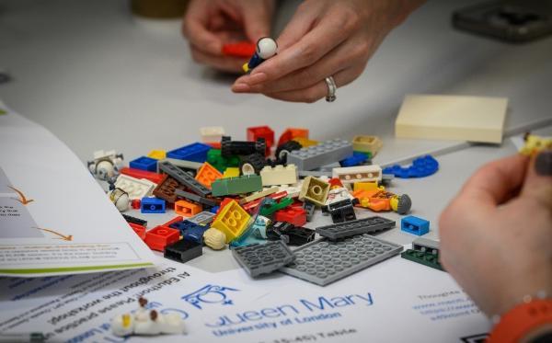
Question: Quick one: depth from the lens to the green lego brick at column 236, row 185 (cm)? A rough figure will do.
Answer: 73 centimetres

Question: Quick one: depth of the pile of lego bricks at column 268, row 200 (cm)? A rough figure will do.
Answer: 72 centimetres

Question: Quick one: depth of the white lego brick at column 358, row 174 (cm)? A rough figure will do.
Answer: 76 centimetres

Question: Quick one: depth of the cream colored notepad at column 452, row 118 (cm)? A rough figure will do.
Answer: 86 centimetres

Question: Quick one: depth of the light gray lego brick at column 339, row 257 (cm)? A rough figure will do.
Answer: 67 centimetres

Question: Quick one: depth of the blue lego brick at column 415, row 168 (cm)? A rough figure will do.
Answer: 79 centimetres

